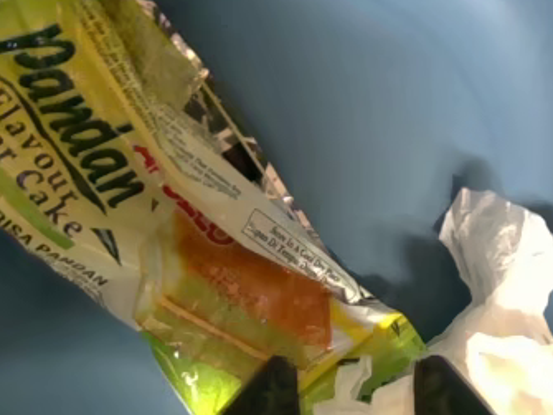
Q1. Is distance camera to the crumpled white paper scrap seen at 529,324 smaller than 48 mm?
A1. No

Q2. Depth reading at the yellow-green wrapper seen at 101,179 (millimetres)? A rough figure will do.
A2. Approximately 115 mm

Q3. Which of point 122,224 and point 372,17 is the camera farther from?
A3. Point 372,17

